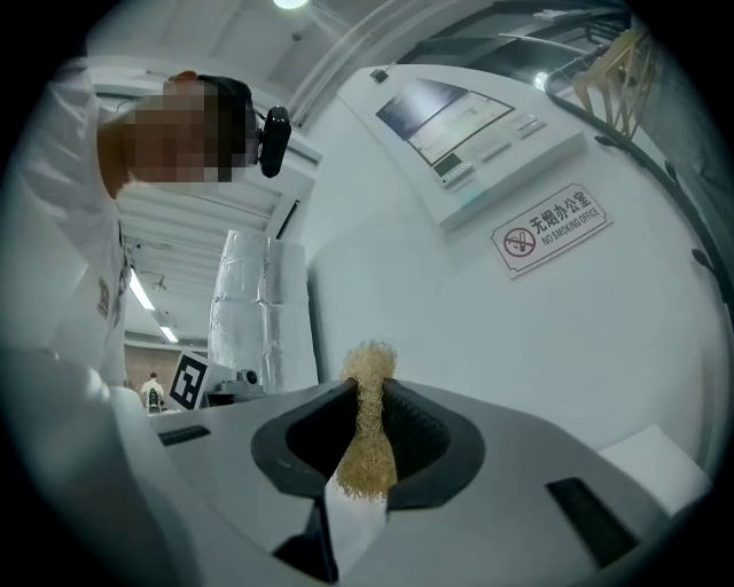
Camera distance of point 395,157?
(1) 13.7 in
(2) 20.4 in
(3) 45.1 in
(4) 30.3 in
(2)
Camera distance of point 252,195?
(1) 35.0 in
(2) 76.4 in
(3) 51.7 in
(3)
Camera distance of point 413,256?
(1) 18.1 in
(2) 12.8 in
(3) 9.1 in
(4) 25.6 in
(1)
